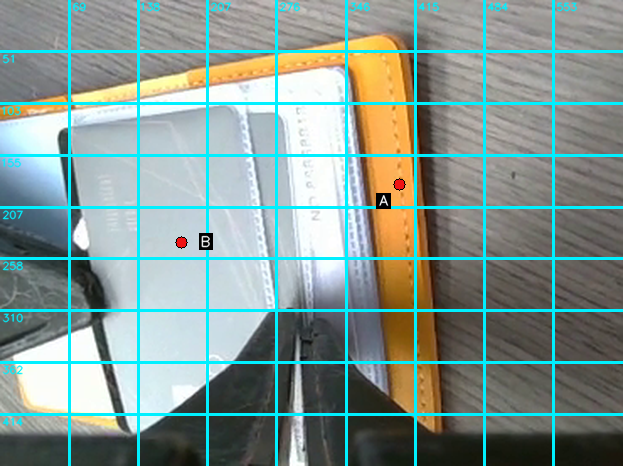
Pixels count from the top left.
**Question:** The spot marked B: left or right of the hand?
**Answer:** left

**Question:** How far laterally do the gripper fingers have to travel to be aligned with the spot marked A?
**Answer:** right by 21 mm

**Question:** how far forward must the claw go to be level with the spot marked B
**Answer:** ~23 mm

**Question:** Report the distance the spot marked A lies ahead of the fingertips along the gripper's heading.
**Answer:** ~16 mm

